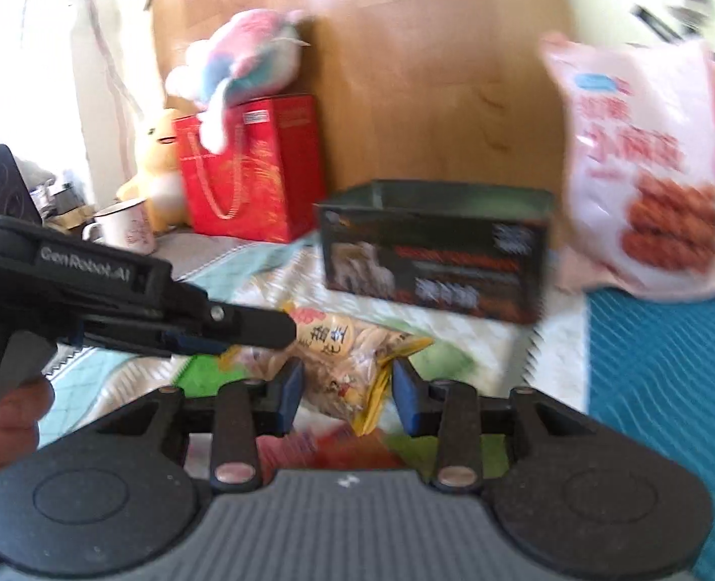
open dark box pixel: <430, 264>
distance camera to the mug: 0.456 meters
more remote of the red gift bag and the point at <373, 340>: The red gift bag
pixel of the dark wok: Dark wok not found
